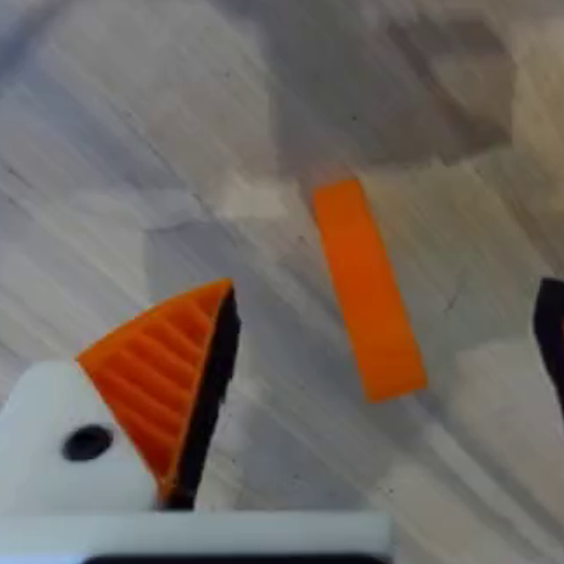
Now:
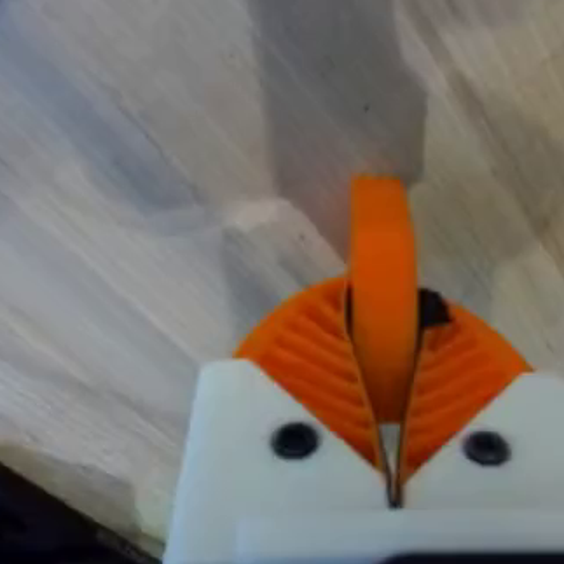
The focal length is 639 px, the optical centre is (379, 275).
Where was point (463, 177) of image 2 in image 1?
[448, 177]
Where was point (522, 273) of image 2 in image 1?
[511, 266]
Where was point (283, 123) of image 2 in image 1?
[278, 134]
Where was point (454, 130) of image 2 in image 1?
[436, 133]
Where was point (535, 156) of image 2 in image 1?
[513, 154]
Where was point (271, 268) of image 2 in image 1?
[274, 270]
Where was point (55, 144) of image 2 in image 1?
[72, 163]
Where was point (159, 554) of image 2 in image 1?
hidden
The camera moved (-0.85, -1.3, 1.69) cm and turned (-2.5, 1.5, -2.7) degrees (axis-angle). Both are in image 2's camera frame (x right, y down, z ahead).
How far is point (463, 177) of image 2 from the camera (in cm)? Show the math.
Same point in image 1: (448, 177)
Lens distortion: small
With the camera's turn undone = (448, 177) rotated by (2.5, -1.5, 2.7) degrees = (437, 152)
Disparity in x = 437 - 463 = -26 px
Pixels from centre = 437 - 379 = 58 px
Depth = (focal length * move right - pixels from centre * move ahead) / disparity = (639 * (-0.85) - 58 * 1.69) / (-26) = (-543.15 - 98.02) / (-26) = -641.17 / (-26) = 24.7 cm
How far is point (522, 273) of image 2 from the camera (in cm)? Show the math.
Same point in image 1: (511, 266)
Lens distortion: small
With the camera's turn undone = (511, 266) rotated by (2.5, -1.5, 2.7) degrees = (495, 244)
Disparity in y = 244 - 273 = -29 px
Pixels from centre = 244 - 275 = -31 px
Depth = (focal length * move down - pixels from centre * move ahead) / disparity = (639 * (-1.3) - (-31) * 1.69) / (-29) = (-830.7 - (-52.39)) / (-29) = -778.31 / (-29) = 26.8 cm
